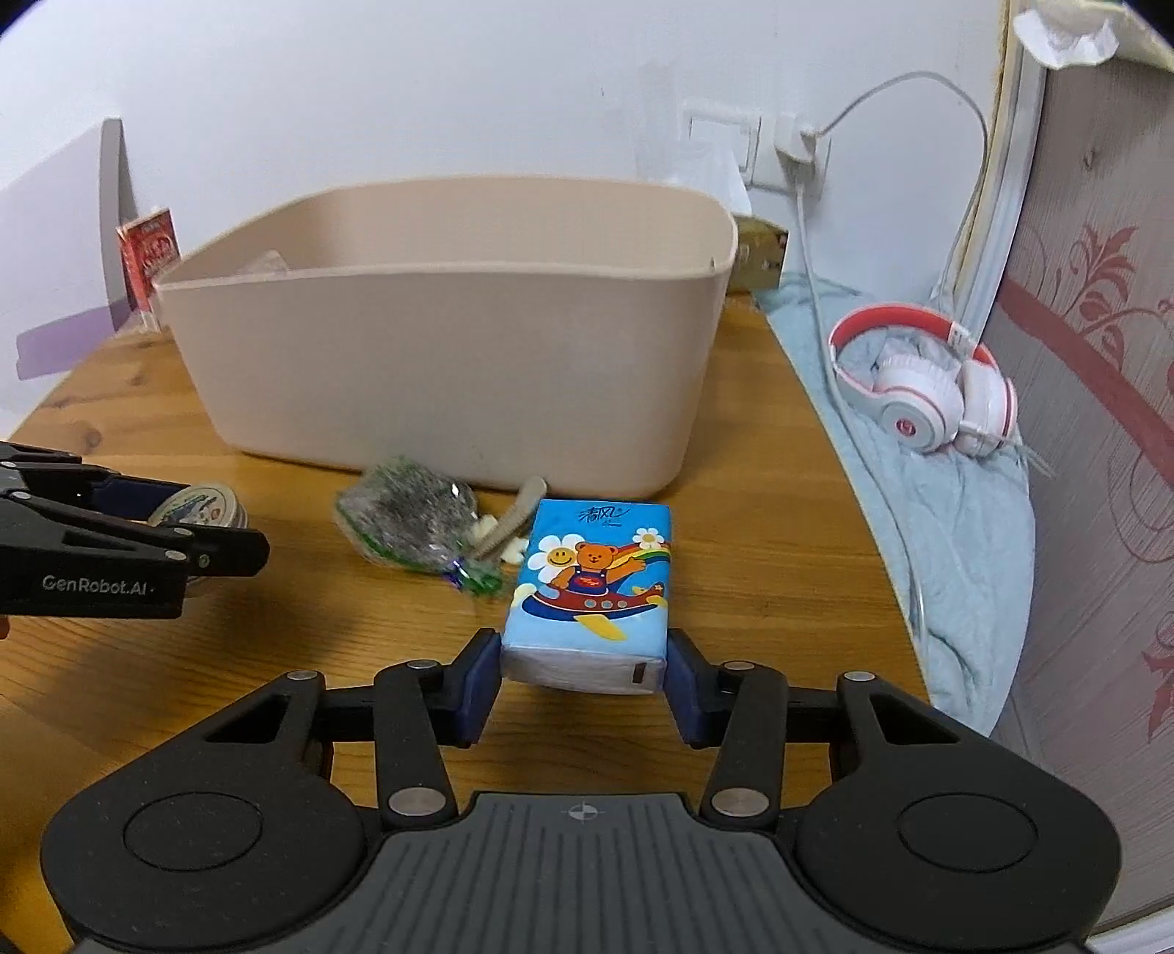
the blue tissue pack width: 4.1cm
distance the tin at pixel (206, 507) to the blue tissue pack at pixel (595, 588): 17.6cm
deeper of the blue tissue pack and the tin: the tin
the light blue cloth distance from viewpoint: 40.8cm
